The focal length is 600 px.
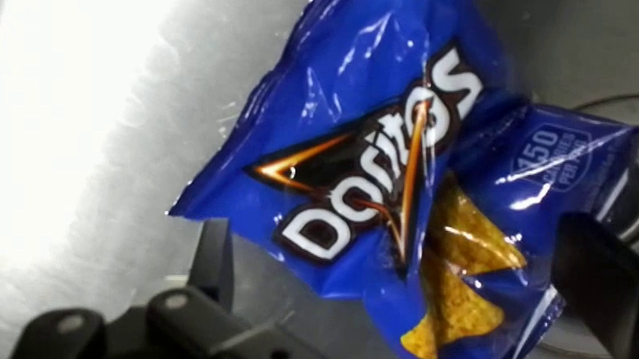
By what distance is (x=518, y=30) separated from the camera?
0.207 m

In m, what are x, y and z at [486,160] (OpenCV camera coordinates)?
(0.049, -0.006, 0.180)

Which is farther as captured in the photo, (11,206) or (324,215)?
(11,206)

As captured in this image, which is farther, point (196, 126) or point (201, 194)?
point (196, 126)

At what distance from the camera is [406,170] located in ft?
0.559

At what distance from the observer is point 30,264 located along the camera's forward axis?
24.9 cm

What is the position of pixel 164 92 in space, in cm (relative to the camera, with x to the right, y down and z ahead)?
(-5.8, -3.2, 21.8)

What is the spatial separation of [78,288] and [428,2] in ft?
0.620

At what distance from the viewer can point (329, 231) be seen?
0.635 feet

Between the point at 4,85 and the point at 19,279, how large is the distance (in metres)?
0.086

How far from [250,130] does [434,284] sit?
76mm

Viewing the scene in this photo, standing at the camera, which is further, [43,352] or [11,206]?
[11,206]

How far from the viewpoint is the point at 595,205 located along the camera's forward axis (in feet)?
0.553

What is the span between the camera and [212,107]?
22.0 cm

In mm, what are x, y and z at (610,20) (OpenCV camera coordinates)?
(96, -53, 204)

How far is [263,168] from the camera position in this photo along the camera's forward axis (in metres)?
0.188

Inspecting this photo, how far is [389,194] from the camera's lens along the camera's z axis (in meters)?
0.177

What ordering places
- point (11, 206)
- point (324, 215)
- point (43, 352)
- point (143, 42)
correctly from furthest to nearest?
point (11, 206), point (143, 42), point (324, 215), point (43, 352)

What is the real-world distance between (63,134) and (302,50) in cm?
10.8

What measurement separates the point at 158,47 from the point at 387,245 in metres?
0.107

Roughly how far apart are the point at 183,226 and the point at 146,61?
6.9 centimetres

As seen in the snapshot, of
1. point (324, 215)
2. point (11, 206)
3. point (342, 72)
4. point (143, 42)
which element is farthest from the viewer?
point (11, 206)

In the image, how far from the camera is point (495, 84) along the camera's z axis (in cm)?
16.7
